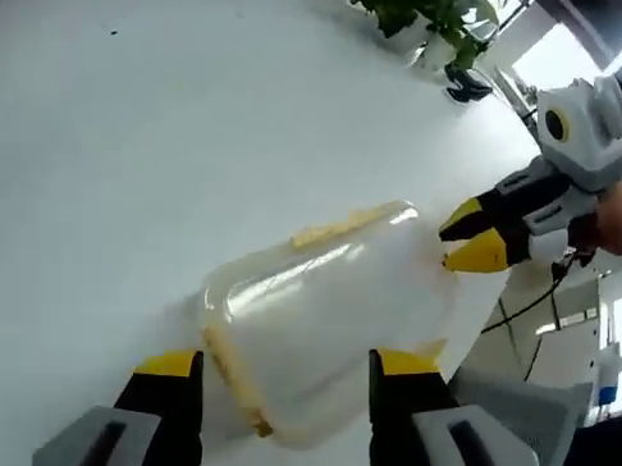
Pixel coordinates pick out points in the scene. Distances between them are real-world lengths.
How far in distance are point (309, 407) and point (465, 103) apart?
698 millimetres

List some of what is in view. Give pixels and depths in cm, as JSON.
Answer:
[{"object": "yellow latch", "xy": [233, 379], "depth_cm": 16.5}, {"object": "round white table", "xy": [90, 146], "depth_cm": 17.3}]

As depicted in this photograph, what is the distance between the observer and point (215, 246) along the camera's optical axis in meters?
0.20

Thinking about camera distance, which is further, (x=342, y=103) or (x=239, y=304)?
(x=342, y=103)

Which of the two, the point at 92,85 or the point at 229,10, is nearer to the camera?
the point at 92,85

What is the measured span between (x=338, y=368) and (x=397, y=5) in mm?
650

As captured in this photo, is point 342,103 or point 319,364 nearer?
point 319,364

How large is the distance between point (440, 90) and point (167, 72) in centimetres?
54.3

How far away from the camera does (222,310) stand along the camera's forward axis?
0.590 ft

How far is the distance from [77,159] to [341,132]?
277 millimetres

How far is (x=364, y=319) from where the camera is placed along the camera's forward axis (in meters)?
0.22

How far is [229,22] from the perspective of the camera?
306 mm

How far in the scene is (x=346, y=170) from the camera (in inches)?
10.82

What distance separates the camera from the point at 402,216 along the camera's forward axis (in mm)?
283

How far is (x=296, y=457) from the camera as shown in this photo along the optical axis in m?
0.16

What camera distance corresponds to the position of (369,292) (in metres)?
0.23

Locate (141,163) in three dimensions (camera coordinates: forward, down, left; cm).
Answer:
(19.0, -5.8, 14.2)

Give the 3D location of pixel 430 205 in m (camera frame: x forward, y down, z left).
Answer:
(0.314, -0.034, -0.150)
